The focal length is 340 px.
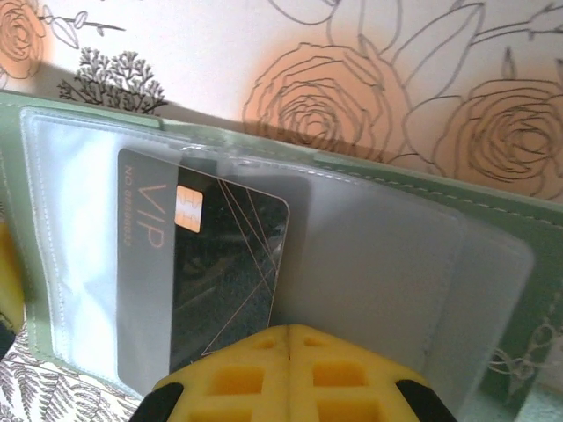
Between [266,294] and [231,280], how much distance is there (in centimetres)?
1.0

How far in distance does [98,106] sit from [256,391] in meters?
0.090

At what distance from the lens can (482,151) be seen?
72mm

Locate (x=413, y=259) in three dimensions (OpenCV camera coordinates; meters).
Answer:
(0.029, 0.011, 0.076)

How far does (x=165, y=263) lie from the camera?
3.92 inches

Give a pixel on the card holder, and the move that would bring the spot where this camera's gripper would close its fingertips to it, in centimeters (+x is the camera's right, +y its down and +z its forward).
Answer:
(501, 212), offset (4.4, -3.5, -2.3)

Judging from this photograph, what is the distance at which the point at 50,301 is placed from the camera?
0.405ft

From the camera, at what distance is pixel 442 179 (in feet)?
0.245

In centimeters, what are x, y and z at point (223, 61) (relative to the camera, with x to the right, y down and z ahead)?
(-1.5, -3.8, 8.7)

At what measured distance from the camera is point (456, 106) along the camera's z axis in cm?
7.1

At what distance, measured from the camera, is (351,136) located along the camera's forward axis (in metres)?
0.081

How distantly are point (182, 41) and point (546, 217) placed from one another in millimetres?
95

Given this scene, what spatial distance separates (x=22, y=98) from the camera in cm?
9.7

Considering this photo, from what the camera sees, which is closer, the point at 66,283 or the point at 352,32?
the point at 352,32

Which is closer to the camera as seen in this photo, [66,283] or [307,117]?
[307,117]

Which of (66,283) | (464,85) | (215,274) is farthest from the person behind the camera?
(66,283)

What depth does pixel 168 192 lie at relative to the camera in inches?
3.64

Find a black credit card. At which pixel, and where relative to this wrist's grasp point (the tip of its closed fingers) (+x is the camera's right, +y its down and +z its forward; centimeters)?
[212, 265], offset (-2.1, -2.1, 0.0)

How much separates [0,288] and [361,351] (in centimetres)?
12.0
